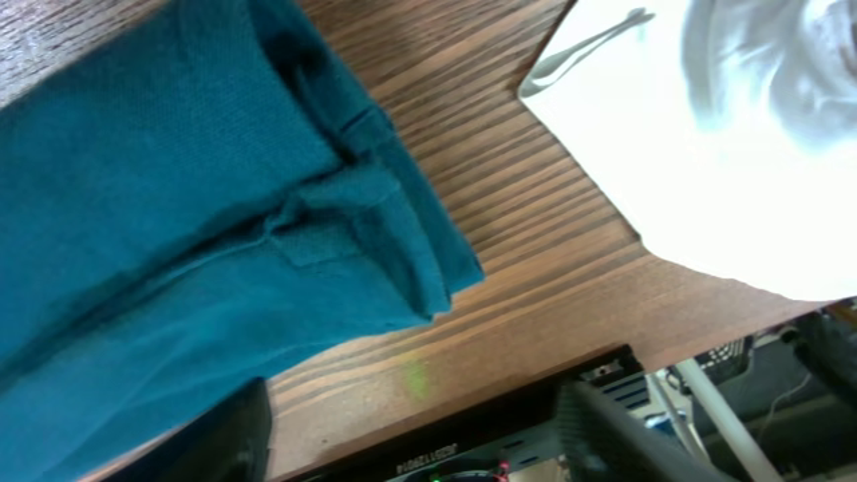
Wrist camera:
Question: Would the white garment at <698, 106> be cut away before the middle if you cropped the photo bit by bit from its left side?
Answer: No

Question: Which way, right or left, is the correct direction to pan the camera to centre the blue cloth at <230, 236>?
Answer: Left

